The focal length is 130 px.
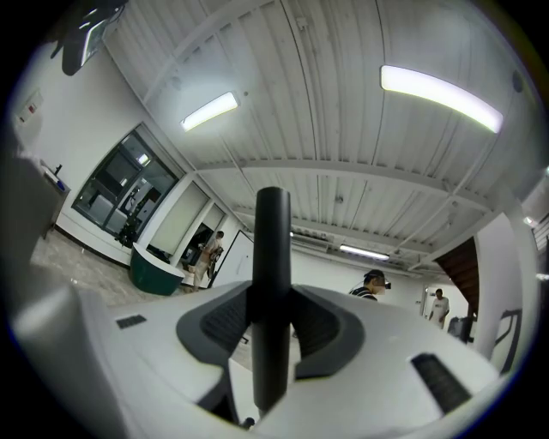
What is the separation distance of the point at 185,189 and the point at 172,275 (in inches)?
82.36

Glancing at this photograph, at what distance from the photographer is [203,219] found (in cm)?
378.9

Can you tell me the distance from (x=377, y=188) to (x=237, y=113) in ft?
7.670

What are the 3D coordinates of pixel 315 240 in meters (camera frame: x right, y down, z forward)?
(1.218, 0.671, 3.616)

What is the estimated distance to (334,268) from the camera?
387.4 cm

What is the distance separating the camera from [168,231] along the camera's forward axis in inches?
111.51

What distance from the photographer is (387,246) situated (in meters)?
2.349

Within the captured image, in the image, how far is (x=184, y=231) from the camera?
327.6 cm

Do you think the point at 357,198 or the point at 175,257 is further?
the point at 175,257

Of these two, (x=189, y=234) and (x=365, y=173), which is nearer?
(x=365, y=173)

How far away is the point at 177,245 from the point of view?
3.103 metres

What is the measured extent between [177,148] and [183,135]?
410 mm

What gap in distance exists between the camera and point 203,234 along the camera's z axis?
396.0 centimetres

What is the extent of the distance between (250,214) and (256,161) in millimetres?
2074

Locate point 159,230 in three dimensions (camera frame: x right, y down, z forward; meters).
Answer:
(-2.820, 0.320, 2.608)

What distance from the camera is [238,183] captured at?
121.32 inches

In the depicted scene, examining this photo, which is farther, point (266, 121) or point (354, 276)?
point (354, 276)

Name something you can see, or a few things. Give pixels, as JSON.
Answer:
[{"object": "handle", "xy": [271, 283]}]
